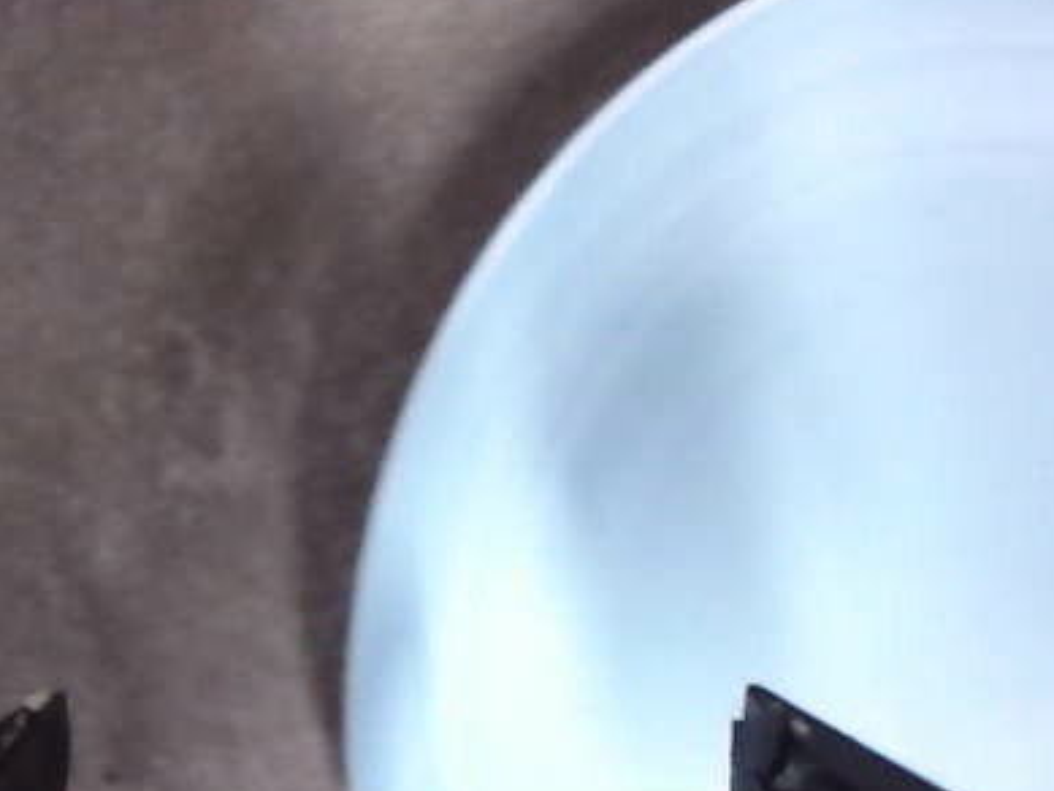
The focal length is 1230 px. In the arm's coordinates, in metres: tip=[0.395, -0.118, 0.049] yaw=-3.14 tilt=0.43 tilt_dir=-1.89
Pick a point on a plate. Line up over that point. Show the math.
Plate: pixel (830, 394)
Going straight down, the gripper lands at: (378, 706)
Error right in the picture: about 0.068 m
Error up in the picture: about 0.041 m
Picture right, in the arm's axes = (cos(yaw), sin(yaw)) = (cos(-3.14), sin(-3.14)) = (-1.000, -0.002)
Picture up, in the arm's axes = (-sin(yaw), cos(yaw)) = (0.002, -1.000)
Move = error right * picture right + error up * picture up = 0.068 * (-1.000, -0.002) + 0.041 * (0.002, -1.000) = (-0.068, -0.041) m
New position = tip + move = (0.395, -0.118) + (-0.068, -0.041) = (0.327, -0.159) m
Length of the move = sqrt((-0.068)^2 + (-0.041)^2) = 0.079 m
Lined up before moving (within 0.02 m)? 0.079 >= 0.02, so no
